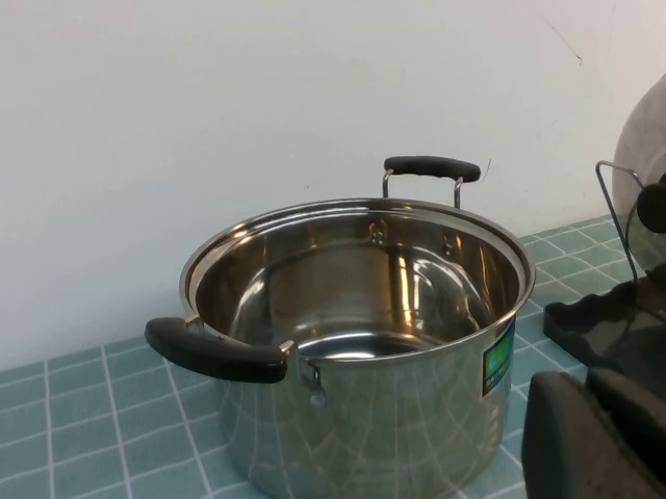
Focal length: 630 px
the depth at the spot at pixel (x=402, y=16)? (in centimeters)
In this image, the depth of the spot at pixel (x=402, y=16) is roughly 61.2 centimeters.
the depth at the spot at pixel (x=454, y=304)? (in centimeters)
In this image, the depth of the spot at pixel (x=454, y=304) is roughly 52.7 centimeters.
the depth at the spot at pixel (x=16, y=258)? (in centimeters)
In this image, the depth of the spot at pixel (x=16, y=258) is roughly 57.4 centimeters.
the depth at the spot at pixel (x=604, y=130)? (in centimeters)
In this image, the depth of the spot at pixel (x=604, y=130) is roughly 76.5 centimeters.
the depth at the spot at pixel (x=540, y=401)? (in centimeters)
In this image, the depth of the spot at pixel (x=540, y=401) is roughly 10.4 centimeters.
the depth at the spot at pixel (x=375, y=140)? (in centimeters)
In this image, the depth of the spot at pixel (x=375, y=140) is roughly 65.6 centimeters.
